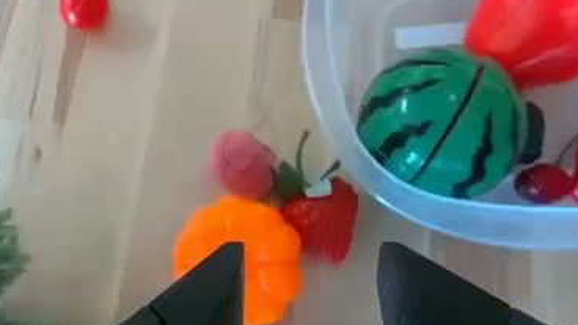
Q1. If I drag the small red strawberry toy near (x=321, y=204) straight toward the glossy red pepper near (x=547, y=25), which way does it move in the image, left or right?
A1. right

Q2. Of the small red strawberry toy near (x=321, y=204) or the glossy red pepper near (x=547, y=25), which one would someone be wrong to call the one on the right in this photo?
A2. the small red strawberry toy

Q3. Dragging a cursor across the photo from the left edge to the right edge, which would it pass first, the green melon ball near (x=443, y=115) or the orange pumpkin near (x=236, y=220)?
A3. the orange pumpkin

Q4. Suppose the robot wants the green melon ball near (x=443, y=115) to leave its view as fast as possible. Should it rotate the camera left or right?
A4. left

